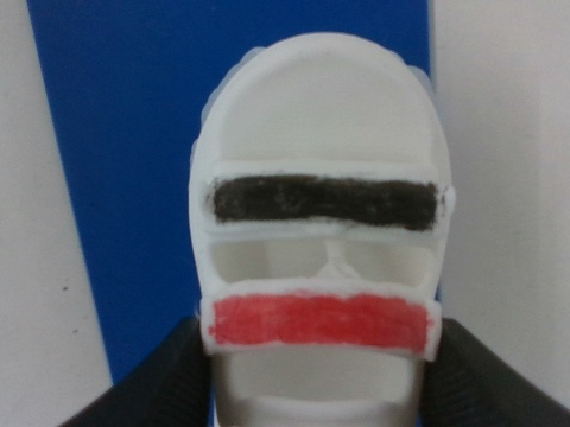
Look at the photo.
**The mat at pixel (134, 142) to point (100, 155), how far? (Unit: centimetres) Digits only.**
1.0

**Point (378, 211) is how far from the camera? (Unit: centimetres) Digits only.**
9.3

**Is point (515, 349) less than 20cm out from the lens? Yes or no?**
yes

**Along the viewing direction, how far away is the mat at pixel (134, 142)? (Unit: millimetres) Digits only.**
144

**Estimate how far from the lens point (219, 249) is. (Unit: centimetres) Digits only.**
9.6

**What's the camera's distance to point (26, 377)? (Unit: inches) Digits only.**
6.3

